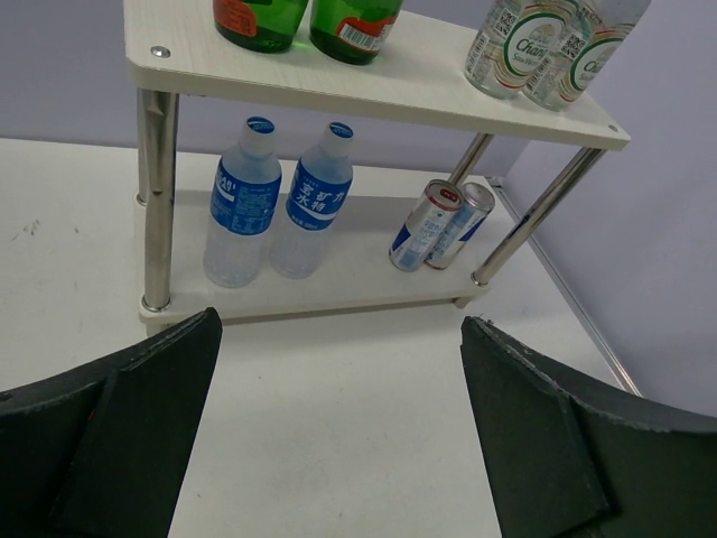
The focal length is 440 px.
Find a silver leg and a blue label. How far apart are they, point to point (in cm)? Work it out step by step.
Silver leg: at (586, 157), depth ≈ 49.9 cm
Blue label: at (242, 206), depth ≈ 42.5 cm
Gap across the image ≈ 38.0 cm
Depth gap = 49.9 - 42.5 = 7.4 cm
Distance = √(gap across the image² + depth gap²) = √(38.0² + 7.4²) = 38.7 cm
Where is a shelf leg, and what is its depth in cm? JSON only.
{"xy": [158, 107], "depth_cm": 29.7}
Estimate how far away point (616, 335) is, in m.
0.839
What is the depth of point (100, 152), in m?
0.666
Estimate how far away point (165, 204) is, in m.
0.365
